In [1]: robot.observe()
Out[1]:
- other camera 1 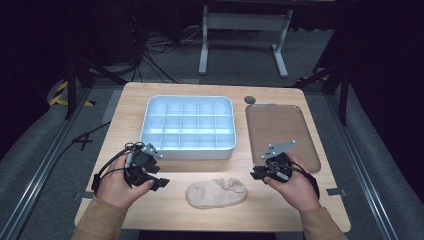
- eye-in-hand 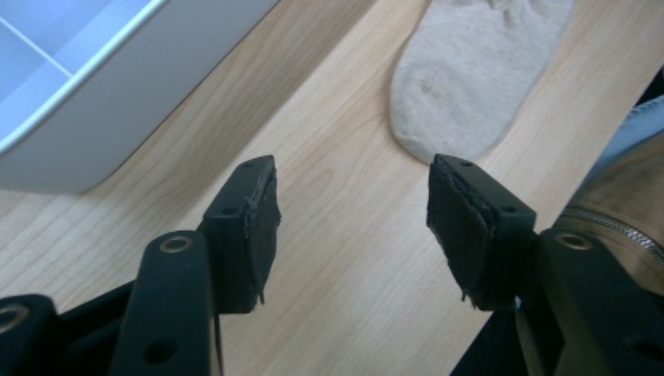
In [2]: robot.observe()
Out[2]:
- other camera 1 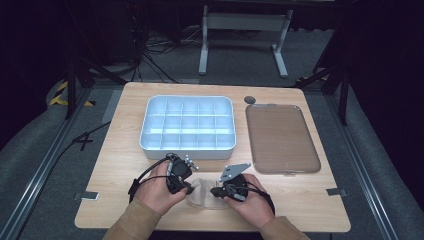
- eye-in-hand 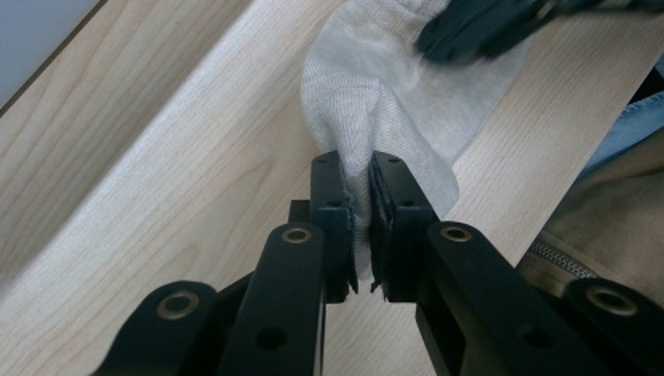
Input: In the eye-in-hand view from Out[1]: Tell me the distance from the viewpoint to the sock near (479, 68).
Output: 0.218 meters or so.
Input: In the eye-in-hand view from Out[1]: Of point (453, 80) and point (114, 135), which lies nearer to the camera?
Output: Point (114, 135) is nearer the lens.
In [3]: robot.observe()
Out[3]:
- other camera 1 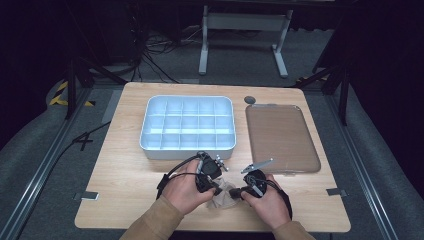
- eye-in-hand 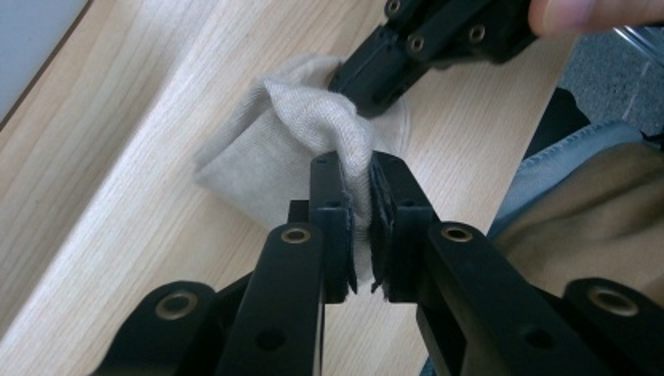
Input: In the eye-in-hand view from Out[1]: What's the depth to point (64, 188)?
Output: 0.162 meters, roughly.
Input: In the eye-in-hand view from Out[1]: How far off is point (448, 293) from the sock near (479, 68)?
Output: About 0.140 meters, straight-line.
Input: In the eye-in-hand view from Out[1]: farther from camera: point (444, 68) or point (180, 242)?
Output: point (444, 68)
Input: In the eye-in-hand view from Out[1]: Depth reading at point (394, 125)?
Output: 0.208 meters from the camera.
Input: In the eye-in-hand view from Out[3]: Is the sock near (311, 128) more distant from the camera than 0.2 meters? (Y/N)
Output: N
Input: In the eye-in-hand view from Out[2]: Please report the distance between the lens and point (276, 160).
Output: 0.155 meters from the camera.
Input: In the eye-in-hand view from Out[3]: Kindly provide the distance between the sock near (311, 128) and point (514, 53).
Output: Best guess: 0.077 meters.
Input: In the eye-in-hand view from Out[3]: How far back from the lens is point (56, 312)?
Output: Around 0.145 meters.
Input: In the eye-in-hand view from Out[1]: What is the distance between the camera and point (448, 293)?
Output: The depth is 0.203 meters.
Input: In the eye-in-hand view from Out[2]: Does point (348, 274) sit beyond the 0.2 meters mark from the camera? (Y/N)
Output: N
